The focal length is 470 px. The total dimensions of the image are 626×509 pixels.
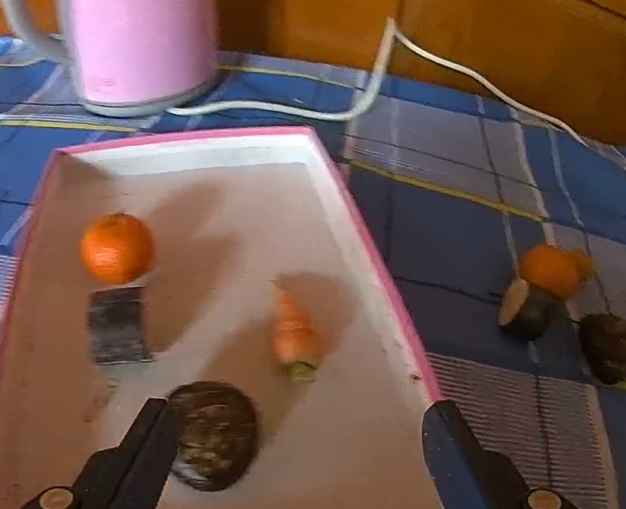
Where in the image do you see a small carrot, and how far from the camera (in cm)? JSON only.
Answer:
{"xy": [295, 335], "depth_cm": 20.9}

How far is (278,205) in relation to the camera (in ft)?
1.00

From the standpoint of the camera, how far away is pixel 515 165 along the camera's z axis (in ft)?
1.34

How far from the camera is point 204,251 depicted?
0.881 ft

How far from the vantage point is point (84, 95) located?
1.235 feet

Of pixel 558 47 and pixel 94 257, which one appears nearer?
pixel 94 257

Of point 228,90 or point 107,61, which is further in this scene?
point 228,90

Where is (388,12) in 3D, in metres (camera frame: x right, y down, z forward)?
(0.088, -0.279, 0.482)

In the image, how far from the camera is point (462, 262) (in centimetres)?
29.9

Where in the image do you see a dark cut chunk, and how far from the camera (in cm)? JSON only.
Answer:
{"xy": [526, 311], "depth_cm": 24.1}

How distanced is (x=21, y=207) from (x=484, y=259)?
0.33 metres

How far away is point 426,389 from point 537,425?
8.1cm

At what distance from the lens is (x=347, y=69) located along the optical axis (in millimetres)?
500

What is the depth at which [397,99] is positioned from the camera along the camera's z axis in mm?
468

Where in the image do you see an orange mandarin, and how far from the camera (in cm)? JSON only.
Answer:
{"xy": [117, 248], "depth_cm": 22.5}

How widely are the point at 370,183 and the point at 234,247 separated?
0.407 feet

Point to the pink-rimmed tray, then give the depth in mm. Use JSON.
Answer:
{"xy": [382, 278], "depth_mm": 229}

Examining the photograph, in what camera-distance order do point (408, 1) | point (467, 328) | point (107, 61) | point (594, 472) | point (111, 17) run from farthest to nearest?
point (408, 1), point (107, 61), point (111, 17), point (467, 328), point (594, 472)

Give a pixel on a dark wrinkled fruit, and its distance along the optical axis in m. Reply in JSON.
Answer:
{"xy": [215, 435], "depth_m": 0.164}

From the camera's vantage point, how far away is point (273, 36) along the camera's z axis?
521mm

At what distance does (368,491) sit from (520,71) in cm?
50.6

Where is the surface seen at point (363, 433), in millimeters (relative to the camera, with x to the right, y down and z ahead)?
(23, 79, 196)
